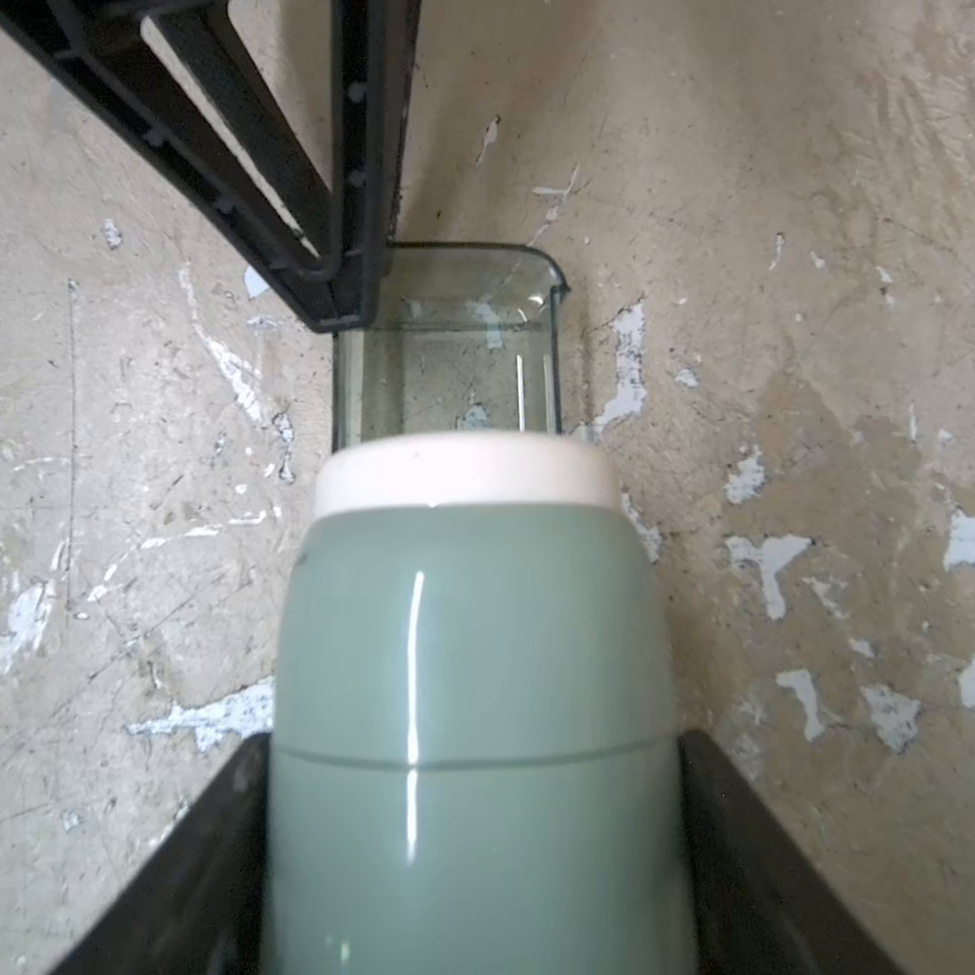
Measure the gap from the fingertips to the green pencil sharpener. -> 3.5 cm.
